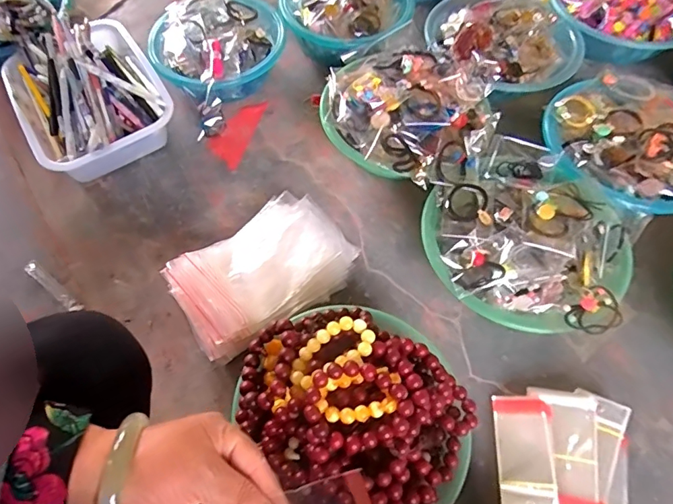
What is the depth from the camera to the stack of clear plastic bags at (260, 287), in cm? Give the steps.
Edge pixels: (187, 319), (335, 224)
Actual size across the line of sight ≈ 22.7 cm
Size in the image = √((335 − 187)² + (319 − 224)²) = 176 px
Focal length ≈ 470 px
Distance = focal length × actual size / size in the image = 470 × 22.7 / 176 = 60.6 cm
